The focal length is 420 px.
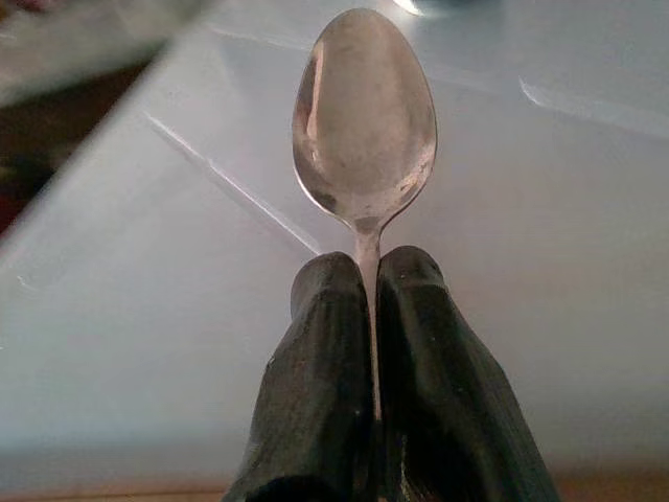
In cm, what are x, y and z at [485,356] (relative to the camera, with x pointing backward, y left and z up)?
(-6.5, -2.3, -1.7)

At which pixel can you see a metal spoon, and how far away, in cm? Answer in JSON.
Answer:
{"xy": [365, 124], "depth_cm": 12.2}

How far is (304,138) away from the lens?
12.4cm

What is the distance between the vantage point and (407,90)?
12.2 centimetres

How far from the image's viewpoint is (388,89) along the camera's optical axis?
12.2 centimetres

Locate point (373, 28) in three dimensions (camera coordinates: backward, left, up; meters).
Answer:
(-0.122, -0.012, 0.062)

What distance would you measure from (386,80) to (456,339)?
0.278 feet

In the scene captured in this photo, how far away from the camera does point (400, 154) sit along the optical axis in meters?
0.120

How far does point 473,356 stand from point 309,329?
25mm

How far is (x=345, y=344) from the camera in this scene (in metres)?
0.064

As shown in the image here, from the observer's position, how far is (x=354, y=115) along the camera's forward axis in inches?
4.81

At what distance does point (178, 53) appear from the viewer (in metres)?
0.365

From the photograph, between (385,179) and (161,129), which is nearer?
(385,179)

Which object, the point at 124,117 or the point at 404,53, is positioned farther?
the point at 124,117

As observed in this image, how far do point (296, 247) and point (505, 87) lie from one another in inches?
4.36

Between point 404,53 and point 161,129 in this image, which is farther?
point 161,129

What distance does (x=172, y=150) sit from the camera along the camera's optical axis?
9.18 inches
